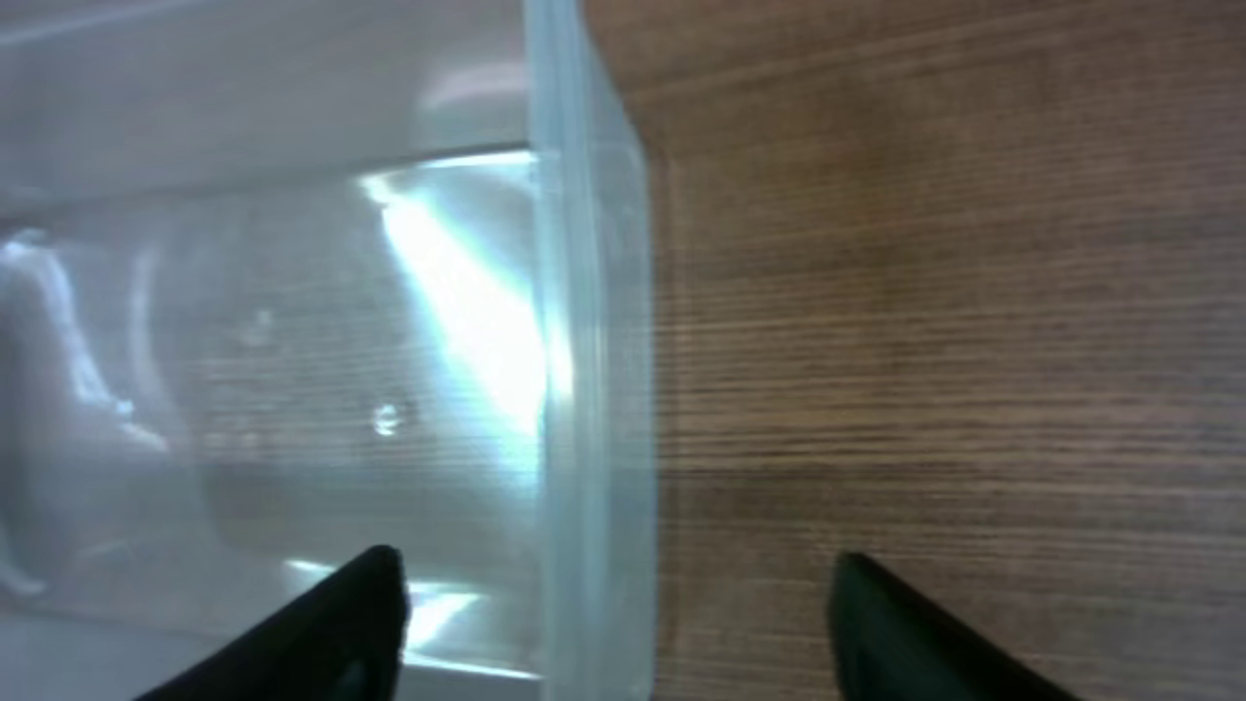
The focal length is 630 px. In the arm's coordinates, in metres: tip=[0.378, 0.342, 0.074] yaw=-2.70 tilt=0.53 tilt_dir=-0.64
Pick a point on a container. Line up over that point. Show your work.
Container: pixel (326, 318)
Where the gripper would land: (701, 481)
Gap right in the image: about -0.129 m
Gap up in the image: about 0.049 m
Image right, in the arm's axes = (cos(yaw), sin(yaw)) = (cos(-2.70), sin(-2.70)) = (-0.904, -0.427)
Image up, in the arm's axes = (-sin(yaw), cos(yaw)) = (0.427, -0.904)
Move = gap right * image right + gap up * image up = -0.129 * (-0.904, -0.427) + 0.049 * (0.427, -0.904) = (0.138, 0.011) m
New position = tip + move = (0.378, 0.342) + (0.138, 0.011) = (0.516, 0.353) m
Distance to move = sqrt(0.138^2 + 0.011^2) = 0.138 m
Already lined up (within 0.02 m)? 0.138 >= 0.02, so no
